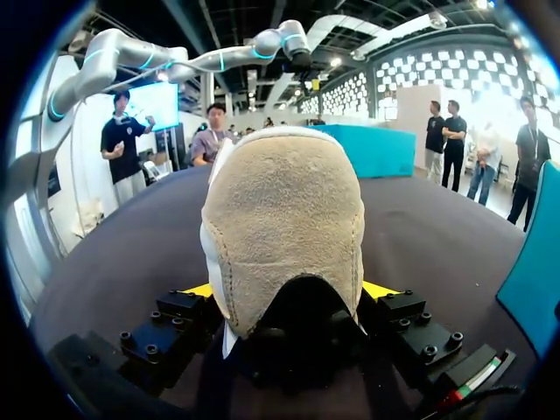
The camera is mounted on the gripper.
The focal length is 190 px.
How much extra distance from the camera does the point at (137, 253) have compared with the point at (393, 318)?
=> 0.4 feet
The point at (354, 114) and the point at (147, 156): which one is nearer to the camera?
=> the point at (147, 156)
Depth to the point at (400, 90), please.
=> 12.8 feet
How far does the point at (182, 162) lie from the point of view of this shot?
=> 13.4 feet
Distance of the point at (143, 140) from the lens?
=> 9.9 feet
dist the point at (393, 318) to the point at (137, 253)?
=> 0.9 feet
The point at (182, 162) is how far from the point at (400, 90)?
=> 21.7 feet
